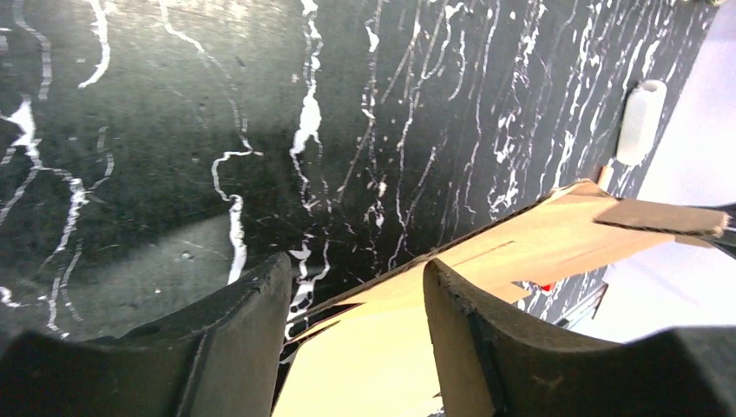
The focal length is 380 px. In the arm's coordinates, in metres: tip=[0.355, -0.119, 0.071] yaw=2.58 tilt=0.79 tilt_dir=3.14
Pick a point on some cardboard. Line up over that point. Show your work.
Cardboard: pixel (361, 373)
Spot straight below the gripper: (283, 208)
Error right in the image: about 0.048 m
Error up in the image: about -0.157 m
Image right, in the arm's axes = (cos(yaw), sin(yaw)) = (cos(2.58), sin(2.58)) = (-0.846, 0.533)
Image up, in the arm's axes = (-sin(yaw), cos(yaw)) = (-0.533, -0.846)
Move = error right * image right + error up * image up = 0.048 * (-0.846, 0.533) + (-0.157) * (-0.533, -0.846) = (0.043, 0.158) m
New position = tip + move = (0.355, -0.119) + (0.043, 0.158) = (0.398, 0.039) m
Distance to move = sqrt(0.043^2 + 0.158^2) = 0.164 m
Lined up before moving (within 0.02 m)? 0.164 >= 0.02, so no
